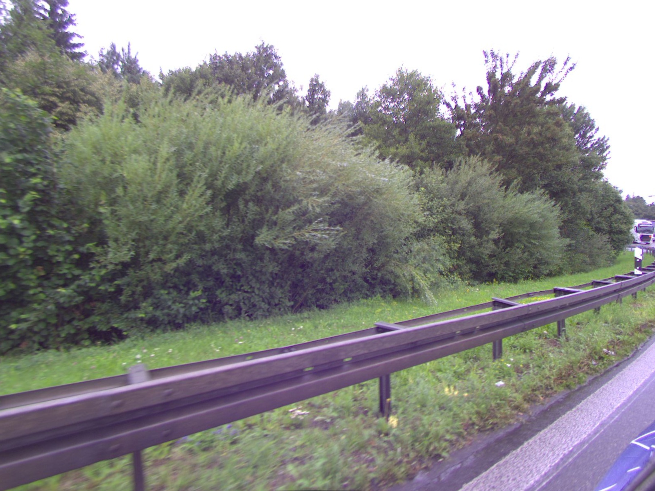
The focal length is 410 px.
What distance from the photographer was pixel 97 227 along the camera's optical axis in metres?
6.97

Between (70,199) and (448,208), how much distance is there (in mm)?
11511

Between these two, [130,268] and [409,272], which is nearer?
[130,268]

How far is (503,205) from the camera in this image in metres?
16.3

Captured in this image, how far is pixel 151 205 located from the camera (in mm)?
6836

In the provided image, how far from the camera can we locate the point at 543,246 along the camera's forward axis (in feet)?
55.8

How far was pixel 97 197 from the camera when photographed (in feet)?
22.9

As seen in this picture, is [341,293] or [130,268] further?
[341,293]

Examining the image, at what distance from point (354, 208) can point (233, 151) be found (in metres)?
3.72

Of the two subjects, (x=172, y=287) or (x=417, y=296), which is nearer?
(x=172, y=287)

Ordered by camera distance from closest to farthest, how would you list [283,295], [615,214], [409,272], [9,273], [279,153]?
[9,273] → [279,153] → [283,295] → [409,272] → [615,214]

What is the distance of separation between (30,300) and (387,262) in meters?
8.07

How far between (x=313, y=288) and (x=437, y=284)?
3220mm

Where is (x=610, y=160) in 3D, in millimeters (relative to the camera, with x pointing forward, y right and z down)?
(24809, 17031, -4911)

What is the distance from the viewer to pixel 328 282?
10329mm

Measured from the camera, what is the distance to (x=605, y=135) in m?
30.3

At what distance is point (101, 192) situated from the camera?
6.94m

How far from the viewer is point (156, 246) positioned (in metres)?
6.53

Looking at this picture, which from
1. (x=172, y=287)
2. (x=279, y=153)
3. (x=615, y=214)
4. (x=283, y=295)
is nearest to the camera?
(x=172, y=287)

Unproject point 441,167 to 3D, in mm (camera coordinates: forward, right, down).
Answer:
(16788, 4673, -3106)

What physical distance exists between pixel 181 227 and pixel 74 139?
2635mm

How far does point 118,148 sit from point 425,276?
747cm

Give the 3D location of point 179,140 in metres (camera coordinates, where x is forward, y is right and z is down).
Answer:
(6.98, -2.57, -1.76)
